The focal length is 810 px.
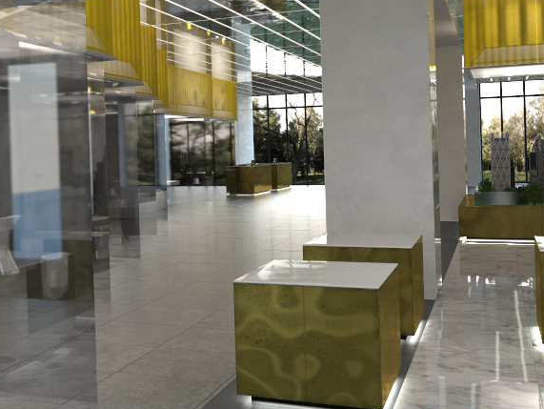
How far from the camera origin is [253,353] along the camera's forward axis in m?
7.67

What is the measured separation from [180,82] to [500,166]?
14.9m

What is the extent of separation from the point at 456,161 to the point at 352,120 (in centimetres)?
1384

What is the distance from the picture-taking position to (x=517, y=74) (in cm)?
2324

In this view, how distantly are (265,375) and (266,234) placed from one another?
51.1ft

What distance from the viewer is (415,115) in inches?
518

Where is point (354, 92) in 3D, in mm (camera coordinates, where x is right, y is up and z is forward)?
(1266, 1773, 13339)

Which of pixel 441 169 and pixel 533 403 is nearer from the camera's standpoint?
pixel 533 403

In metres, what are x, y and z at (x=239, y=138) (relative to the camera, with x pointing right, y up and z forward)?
(-2.06, 4.09, 51.17)

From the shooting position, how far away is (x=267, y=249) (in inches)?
775

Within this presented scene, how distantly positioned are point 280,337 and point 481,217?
1435cm

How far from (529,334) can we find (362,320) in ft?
14.1

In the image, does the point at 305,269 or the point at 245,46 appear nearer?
the point at 305,269

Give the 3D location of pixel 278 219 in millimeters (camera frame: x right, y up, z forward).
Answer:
(145, -495, 27854)

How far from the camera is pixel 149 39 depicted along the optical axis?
22.3m

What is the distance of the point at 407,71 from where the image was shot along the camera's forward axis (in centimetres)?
1313

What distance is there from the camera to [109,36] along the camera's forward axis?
1257 centimetres

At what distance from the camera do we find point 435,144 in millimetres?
14042

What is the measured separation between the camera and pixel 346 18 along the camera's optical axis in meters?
13.3

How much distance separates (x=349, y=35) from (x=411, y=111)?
1519mm

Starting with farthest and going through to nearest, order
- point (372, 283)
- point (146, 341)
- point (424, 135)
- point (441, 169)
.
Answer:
point (441, 169) > point (424, 135) > point (146, 341) > point (372, 283)

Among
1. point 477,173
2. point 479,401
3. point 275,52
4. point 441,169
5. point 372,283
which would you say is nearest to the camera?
point 372,283

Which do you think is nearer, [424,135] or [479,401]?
[479,401]
